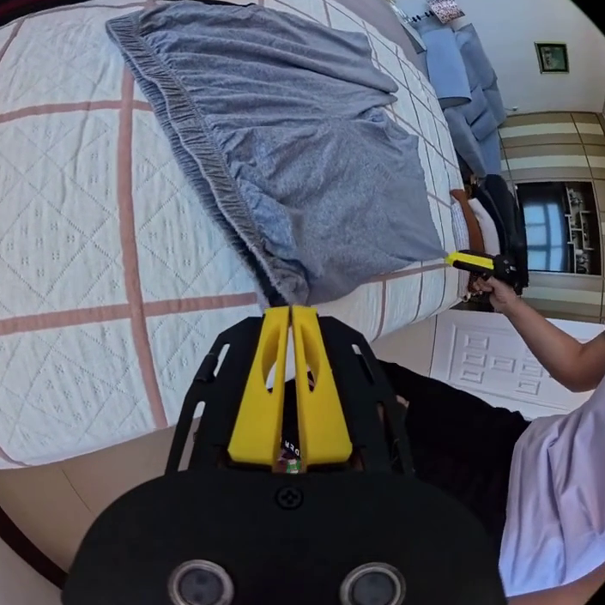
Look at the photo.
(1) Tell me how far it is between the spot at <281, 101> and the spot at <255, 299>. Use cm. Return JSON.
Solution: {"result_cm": 25.8}
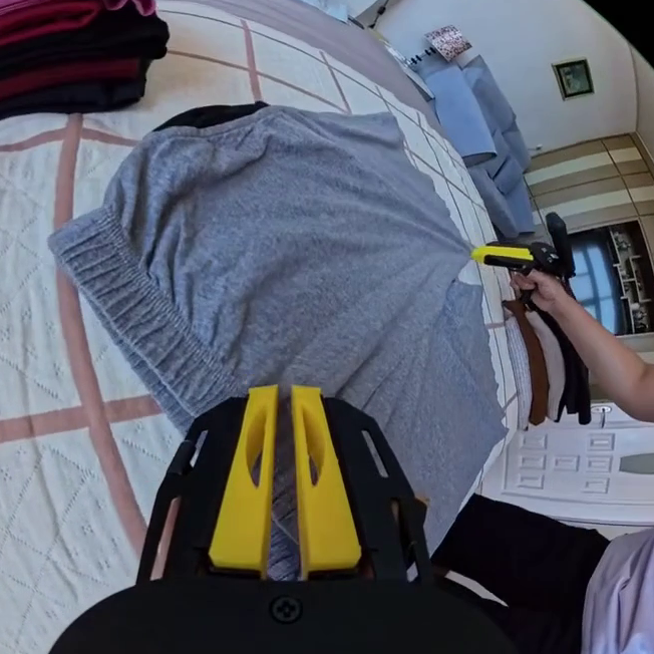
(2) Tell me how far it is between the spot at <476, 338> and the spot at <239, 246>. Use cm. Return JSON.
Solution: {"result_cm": 48.6}
